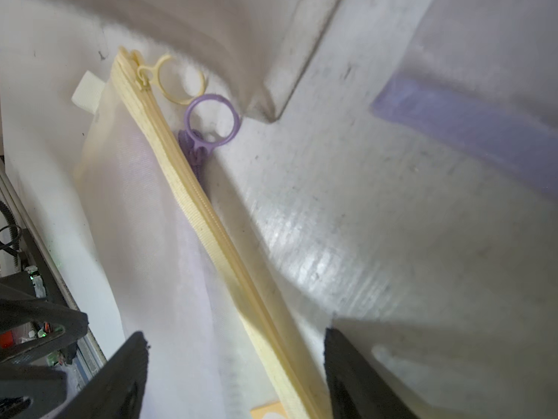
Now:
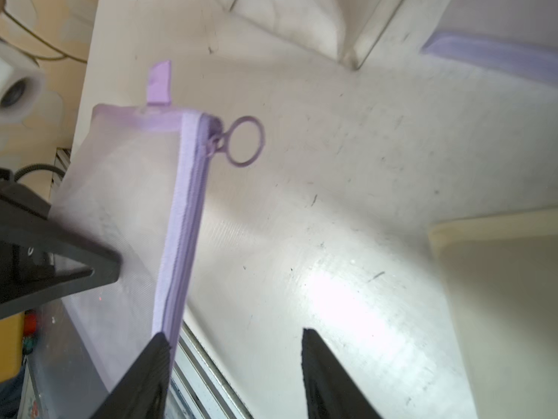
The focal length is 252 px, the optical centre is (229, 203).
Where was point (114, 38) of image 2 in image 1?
[14, 24]
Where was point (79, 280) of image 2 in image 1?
moved
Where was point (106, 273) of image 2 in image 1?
moved
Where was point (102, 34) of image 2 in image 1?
[3, 17]
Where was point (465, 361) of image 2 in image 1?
out of view
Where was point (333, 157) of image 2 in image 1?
[252, 254]
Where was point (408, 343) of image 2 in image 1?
out of view
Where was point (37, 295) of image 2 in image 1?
moved
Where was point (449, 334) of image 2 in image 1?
out of view
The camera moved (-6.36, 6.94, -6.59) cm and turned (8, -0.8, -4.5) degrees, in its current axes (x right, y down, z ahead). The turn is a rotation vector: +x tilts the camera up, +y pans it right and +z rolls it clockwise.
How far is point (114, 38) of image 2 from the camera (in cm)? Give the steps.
Match in image 1: (14, 24)
Lens distortion: small, but non-square pixels can throw off triangulation
Depth: about 41.9 cm
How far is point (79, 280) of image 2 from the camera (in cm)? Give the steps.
Match in image 1: it moved, so can't triangulate
Depth: about 16.0 cm
